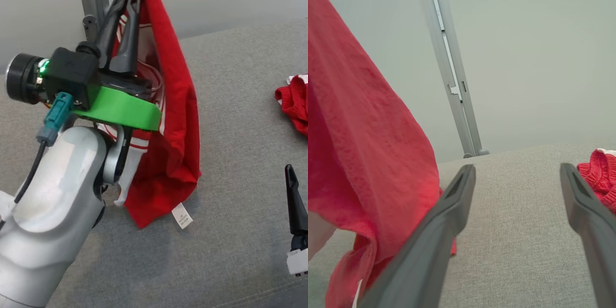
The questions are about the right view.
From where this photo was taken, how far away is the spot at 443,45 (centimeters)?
Approximately 69.6 cm.
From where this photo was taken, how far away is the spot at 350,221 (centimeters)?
Approximately 18.8 cm.
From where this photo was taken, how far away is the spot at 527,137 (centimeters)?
Approximately 78.6 cm.
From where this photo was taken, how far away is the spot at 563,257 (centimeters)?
Approximately 21.0 cm.
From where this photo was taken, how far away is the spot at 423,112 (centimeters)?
Approximately 79.8 cm.
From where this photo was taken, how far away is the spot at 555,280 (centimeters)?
Approximately 19.4 cm.
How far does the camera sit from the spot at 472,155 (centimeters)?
Approximately 84.6 cm.
